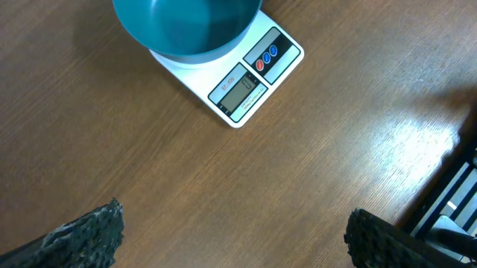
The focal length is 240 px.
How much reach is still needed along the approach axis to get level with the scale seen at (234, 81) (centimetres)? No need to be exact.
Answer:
26
